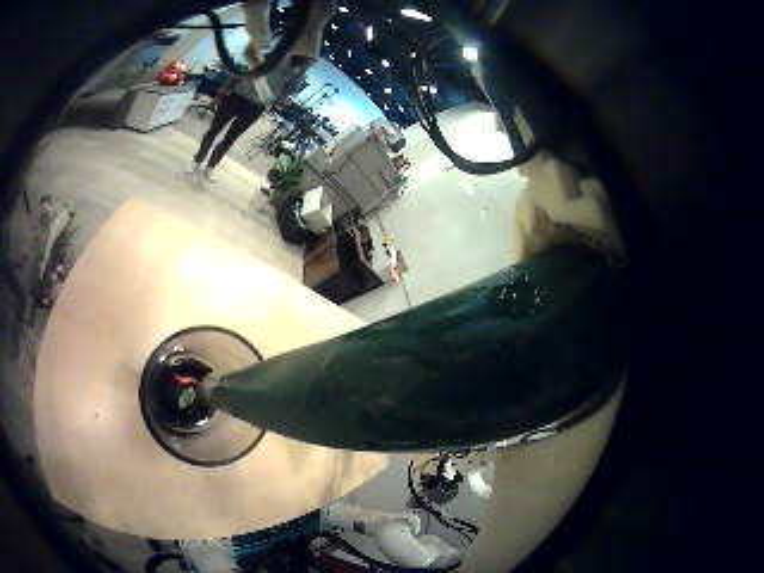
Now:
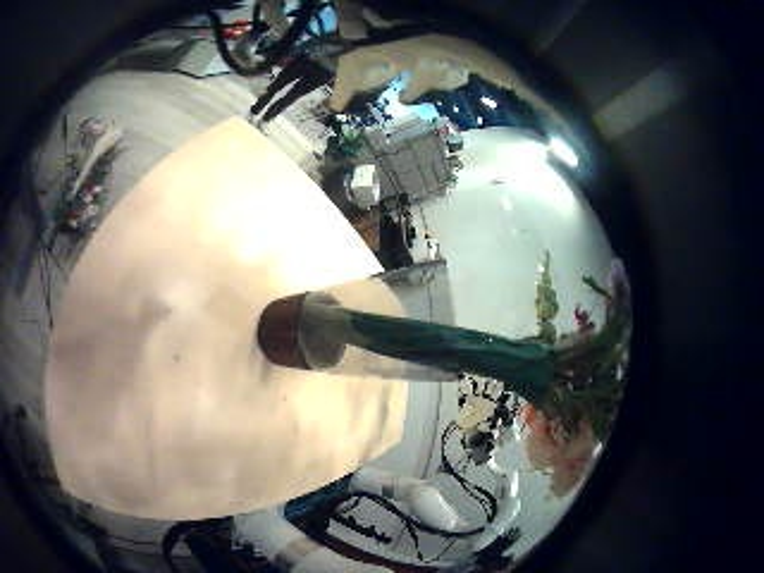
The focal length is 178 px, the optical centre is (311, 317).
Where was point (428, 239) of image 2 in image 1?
[387, 248]
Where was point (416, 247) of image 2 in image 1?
[375, 258]
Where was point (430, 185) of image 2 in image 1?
[382, 191]
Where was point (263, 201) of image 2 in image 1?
[149, 276]
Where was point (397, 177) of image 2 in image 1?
[347, 193]
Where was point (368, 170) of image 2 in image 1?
[315, 194]
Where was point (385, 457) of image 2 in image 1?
[388, 479]
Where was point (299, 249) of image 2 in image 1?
[188, 310]
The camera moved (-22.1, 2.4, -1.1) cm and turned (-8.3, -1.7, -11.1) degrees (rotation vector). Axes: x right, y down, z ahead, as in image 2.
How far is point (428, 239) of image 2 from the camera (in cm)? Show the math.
In image 1: (387, 248)
Lens distortion: too large to triangulate
Depth ≈ 136.0 cm
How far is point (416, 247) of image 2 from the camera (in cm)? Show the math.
In image 1: (375, 258)
Lens distortion: too large to triangulate
Depth ≈ 139.8 cm
